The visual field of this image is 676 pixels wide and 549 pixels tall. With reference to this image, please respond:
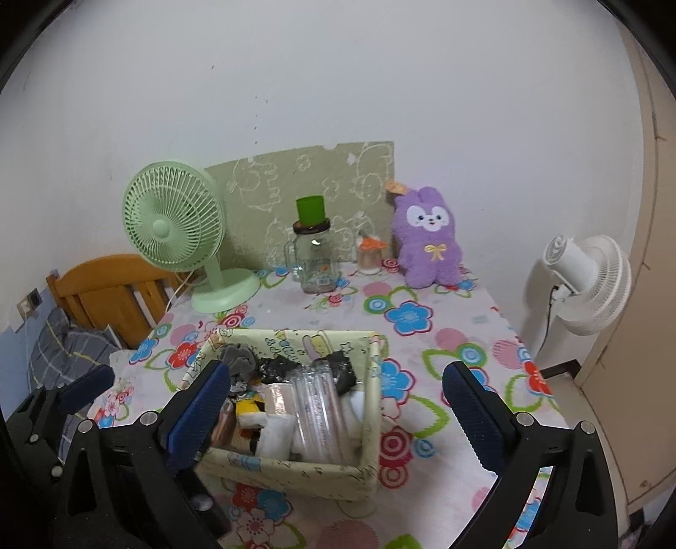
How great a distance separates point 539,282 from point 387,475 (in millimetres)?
781

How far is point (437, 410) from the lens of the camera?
0.270 metres

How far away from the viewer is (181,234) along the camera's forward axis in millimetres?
372

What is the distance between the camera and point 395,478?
0.679 ft

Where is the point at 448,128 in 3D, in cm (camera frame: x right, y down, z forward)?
(25.2, -36.2, 46.2)

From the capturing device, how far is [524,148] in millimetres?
458

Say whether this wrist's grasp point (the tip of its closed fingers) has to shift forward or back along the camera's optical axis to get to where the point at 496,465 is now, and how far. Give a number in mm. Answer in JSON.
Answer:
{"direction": "back", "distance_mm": 72}

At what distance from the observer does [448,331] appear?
38.3cm

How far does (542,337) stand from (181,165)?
95.7 centimetres

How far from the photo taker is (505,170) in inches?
19.58

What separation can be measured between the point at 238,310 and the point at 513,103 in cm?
81.4

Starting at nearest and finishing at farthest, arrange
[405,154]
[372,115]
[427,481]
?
[427,481] → [372,115] → [405,154]

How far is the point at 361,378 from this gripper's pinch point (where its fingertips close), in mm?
175

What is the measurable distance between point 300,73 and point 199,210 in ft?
1.201

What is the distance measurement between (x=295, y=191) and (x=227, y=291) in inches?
10.55

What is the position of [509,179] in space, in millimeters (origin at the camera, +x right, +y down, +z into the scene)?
(439, -278, 506)

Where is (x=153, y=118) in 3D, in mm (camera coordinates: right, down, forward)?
(-465, -436, 432)

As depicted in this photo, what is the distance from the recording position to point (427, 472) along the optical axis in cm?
20.6

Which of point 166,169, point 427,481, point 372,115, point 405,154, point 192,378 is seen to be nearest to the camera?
point 427,481

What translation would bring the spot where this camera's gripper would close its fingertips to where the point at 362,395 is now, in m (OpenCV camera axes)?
(0.028, 0.077, 0.132)

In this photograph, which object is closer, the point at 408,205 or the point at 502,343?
the point at 502,343

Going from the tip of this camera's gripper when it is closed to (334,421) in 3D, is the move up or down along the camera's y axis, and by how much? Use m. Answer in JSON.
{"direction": "down", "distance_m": 0.082}

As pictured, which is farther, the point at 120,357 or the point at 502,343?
the point at 120,357

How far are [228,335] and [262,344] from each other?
0.148 feet

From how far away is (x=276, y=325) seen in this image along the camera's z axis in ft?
1.470

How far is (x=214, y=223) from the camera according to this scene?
0.396 meters

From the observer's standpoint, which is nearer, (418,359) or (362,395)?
(362,395)
